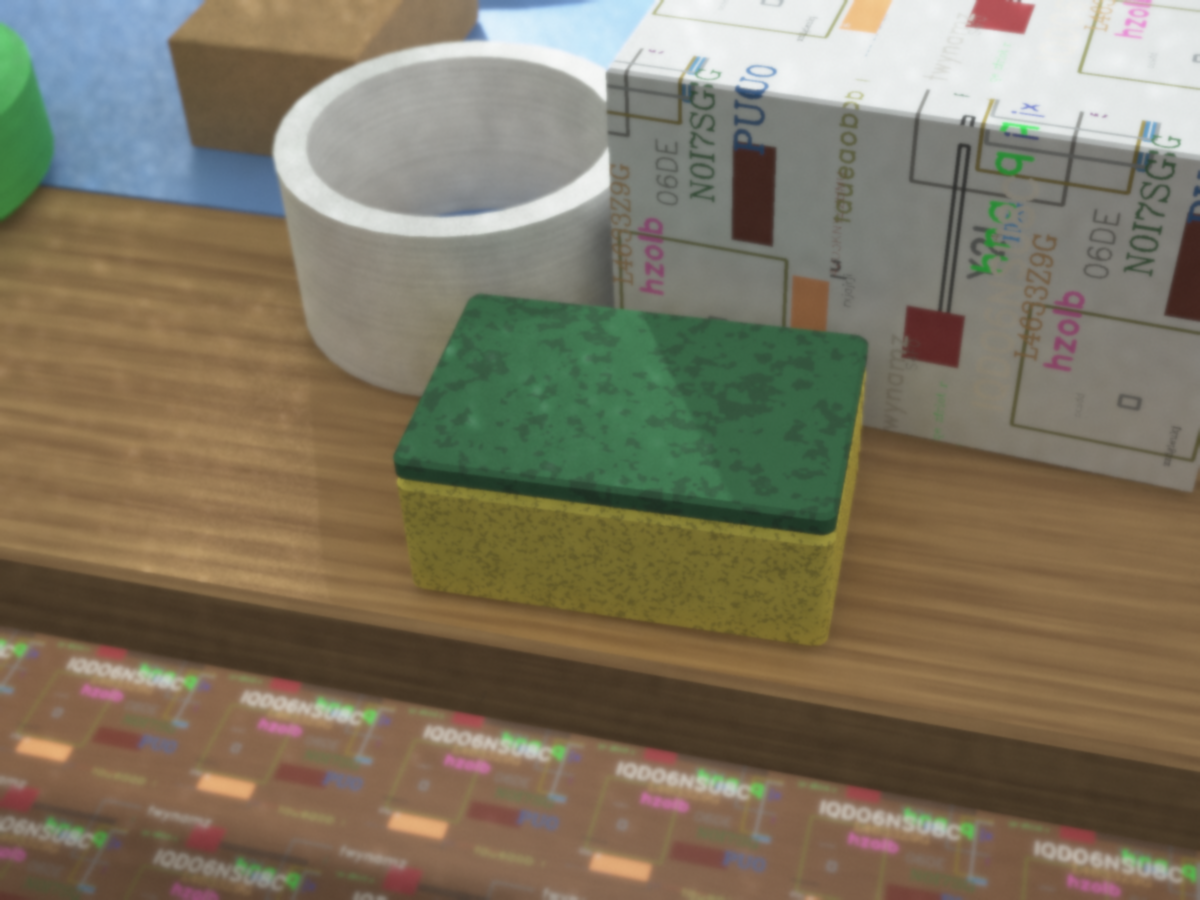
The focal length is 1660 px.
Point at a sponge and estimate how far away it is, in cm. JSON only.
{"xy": [636, 466], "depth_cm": 33.2}
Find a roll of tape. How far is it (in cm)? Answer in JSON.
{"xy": [436, 164], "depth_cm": 46.0}
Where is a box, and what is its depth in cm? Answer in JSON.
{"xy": [289, 56], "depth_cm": 47.0}
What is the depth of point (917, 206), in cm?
35.1
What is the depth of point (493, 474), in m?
0.33
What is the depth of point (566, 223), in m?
0.39
